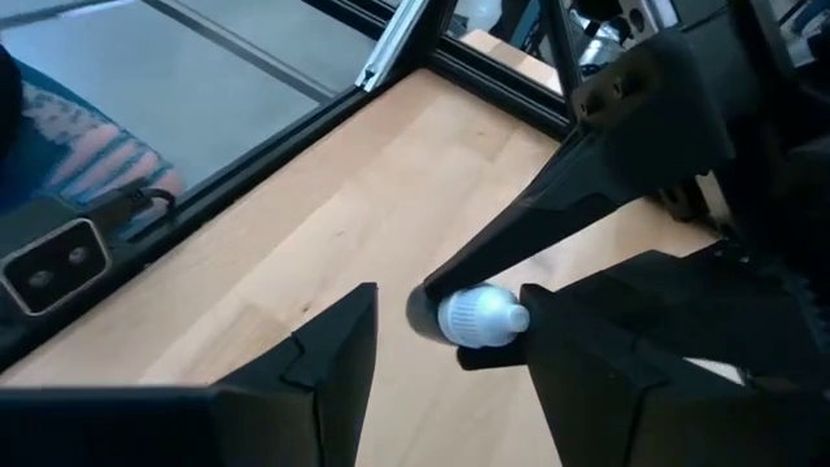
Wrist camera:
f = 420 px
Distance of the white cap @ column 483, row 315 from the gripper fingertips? ~0.008 m
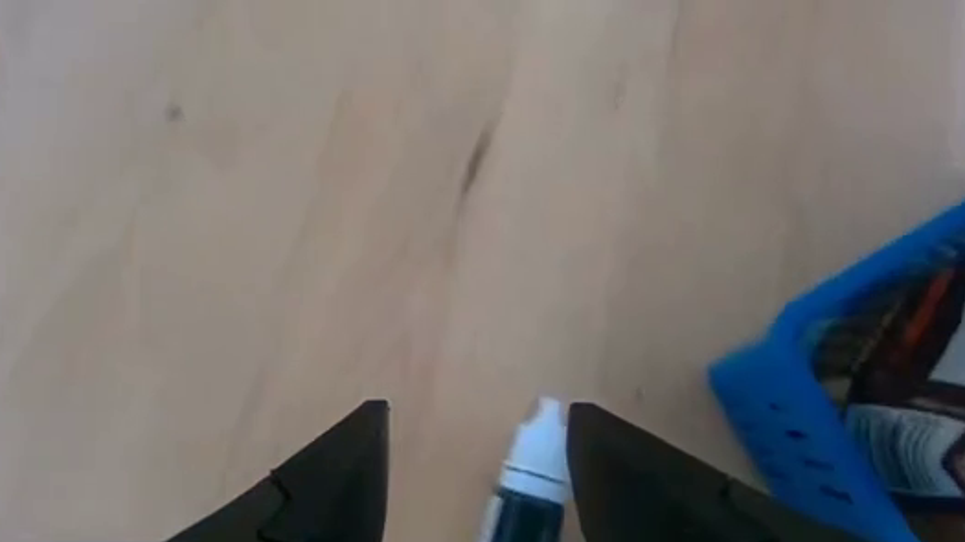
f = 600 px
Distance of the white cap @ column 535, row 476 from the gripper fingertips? ~0.052 m
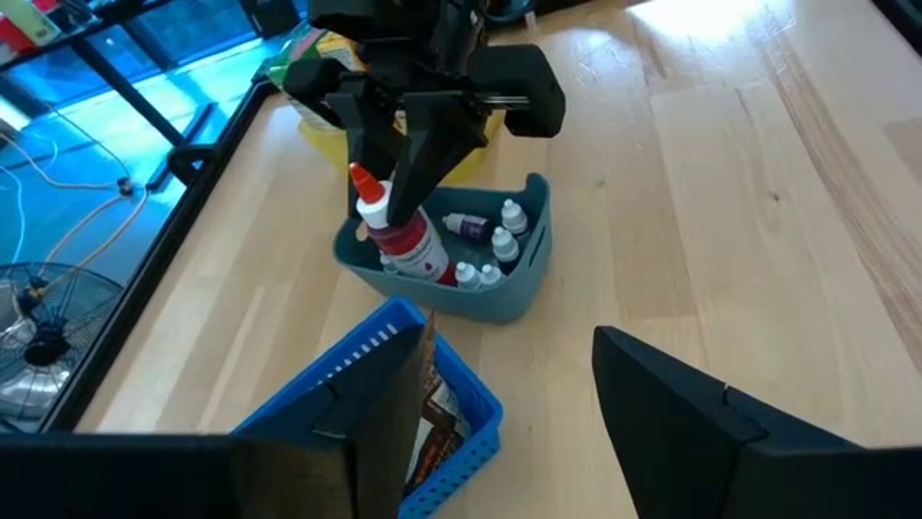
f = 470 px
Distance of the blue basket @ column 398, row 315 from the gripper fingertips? ~0.204 m
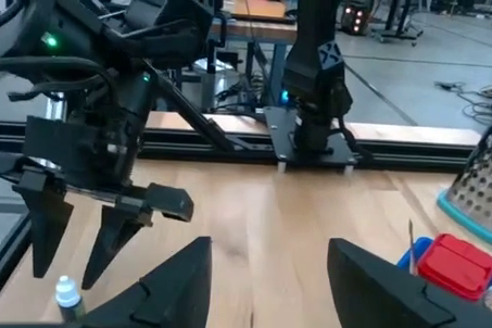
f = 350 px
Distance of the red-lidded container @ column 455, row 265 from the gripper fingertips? ~0.235 m
